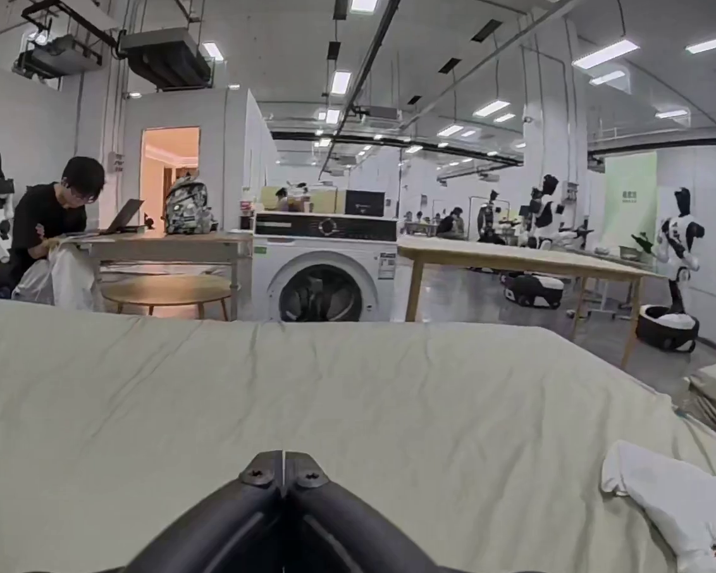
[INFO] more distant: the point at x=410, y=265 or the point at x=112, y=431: The point at x=410, y=265
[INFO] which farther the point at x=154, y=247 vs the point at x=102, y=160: The point at x=102, y=160
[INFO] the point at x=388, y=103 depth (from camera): 27.3 ft
